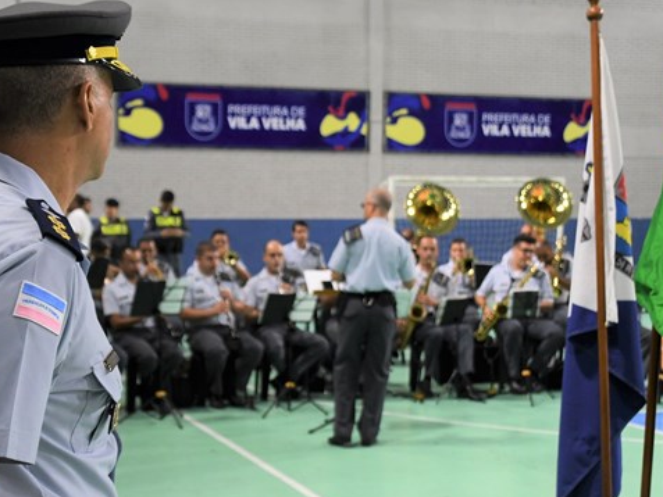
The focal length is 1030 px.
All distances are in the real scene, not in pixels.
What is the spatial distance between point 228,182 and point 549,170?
692cm

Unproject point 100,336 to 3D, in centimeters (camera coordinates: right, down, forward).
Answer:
(-42, 16, 185)

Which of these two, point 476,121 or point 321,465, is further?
point 476,121

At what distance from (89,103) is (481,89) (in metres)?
20.1

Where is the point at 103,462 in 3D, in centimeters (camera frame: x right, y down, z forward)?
(-42, 40, 188)

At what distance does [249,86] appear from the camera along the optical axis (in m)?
19.9

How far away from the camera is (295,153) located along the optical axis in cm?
2039

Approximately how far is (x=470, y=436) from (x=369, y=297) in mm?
1657

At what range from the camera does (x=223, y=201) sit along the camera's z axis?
786 inches

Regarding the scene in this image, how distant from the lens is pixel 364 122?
20.8m

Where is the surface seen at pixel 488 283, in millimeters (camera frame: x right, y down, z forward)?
(1835, 416, 12080)

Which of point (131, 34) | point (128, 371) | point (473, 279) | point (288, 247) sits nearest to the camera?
point (128, 371)

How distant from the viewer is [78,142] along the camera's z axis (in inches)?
76.5

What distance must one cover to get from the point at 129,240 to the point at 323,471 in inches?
409

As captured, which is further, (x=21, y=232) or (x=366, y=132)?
(x=366, y=132)

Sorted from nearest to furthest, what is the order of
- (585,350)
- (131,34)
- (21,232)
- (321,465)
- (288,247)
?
(21,232), (585,350), (321,465), (288,247), (131,34)

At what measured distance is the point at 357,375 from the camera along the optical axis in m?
8.89

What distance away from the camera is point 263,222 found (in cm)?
2028

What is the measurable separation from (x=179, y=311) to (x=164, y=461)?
313 centimetres

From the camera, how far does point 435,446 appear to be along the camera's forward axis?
8.83m

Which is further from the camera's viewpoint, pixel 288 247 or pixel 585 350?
pixel 288 247

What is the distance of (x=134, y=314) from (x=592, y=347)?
7.29 m

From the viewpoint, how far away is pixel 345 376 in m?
8.83
